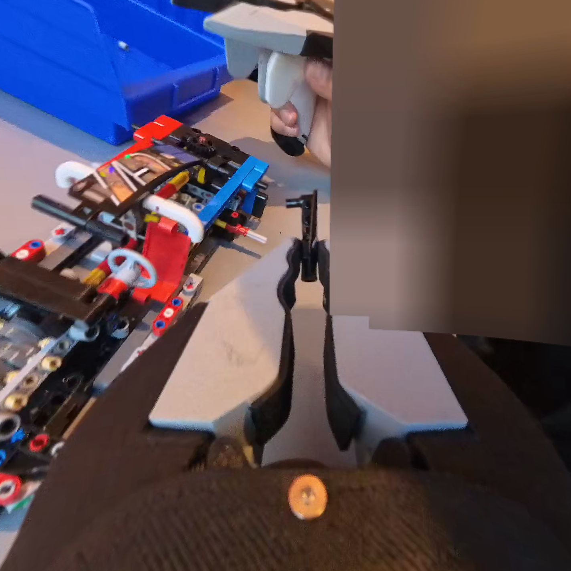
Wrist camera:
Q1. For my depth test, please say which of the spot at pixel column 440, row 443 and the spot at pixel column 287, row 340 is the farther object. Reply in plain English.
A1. The spot at pixel column 287, row 340, by depth.

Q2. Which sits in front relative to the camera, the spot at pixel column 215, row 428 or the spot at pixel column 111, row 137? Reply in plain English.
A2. The spot at pixel column 215, row 428, by the look of it.

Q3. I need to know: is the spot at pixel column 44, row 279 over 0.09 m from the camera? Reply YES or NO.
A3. YES

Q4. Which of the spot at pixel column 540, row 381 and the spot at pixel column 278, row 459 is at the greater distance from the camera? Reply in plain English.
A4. The spot at pixel column 540, row 381 is further away.

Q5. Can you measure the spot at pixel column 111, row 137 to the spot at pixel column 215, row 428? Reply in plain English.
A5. 0.289 m or so.

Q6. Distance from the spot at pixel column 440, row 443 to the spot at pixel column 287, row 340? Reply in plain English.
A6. approx 0.041 m

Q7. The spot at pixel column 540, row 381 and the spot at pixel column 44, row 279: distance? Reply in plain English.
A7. Around 0.293 m, point to point.

